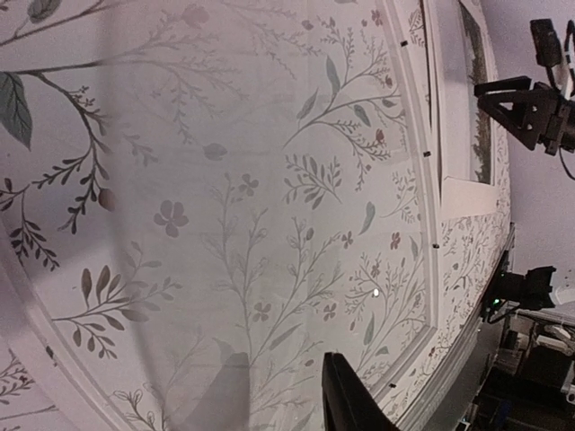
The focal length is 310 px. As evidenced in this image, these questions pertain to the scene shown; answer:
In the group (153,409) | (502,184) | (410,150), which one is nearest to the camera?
(153,409)

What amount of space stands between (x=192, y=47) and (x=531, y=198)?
81.7cm

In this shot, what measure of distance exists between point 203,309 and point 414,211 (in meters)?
0.216

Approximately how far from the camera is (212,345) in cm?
15.7

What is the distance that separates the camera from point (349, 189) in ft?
0.705

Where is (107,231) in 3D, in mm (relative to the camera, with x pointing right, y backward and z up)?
(-79, -120, -9)

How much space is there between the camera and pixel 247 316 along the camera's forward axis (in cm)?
17.1

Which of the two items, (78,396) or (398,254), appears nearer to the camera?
(78,396)

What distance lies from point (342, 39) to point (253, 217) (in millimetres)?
147

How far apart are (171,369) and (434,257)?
0.272 m

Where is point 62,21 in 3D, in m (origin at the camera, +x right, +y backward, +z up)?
(-0.099, -0.093, 0.084)

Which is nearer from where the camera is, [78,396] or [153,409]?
[78,396]

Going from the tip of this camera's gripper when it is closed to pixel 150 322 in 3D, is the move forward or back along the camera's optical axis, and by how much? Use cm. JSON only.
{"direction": "forward", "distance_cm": 4.1}

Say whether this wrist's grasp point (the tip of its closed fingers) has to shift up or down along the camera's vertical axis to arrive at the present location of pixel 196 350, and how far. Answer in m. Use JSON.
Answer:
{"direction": "down", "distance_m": 0.025}

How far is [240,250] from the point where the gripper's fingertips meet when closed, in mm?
81

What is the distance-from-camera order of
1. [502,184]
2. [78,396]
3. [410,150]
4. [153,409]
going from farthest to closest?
[502,184]
[410,150]
[153,409]
[78,396]

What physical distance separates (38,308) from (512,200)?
88.7 centimetres

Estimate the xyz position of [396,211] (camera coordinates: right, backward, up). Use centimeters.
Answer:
(9.8, -25.7, 0.0)

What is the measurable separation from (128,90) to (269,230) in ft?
0.350

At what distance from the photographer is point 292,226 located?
0.607 feet

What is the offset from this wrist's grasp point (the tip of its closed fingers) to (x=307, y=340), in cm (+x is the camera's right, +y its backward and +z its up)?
(1.6, -11.0, -4.0)

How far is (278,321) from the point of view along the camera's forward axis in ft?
0.609

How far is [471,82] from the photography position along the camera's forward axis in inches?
14.78

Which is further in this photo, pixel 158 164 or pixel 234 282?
pixel 234 282

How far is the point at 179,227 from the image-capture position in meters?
0.142

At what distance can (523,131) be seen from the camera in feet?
0.825

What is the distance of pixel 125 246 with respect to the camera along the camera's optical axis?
0.126m
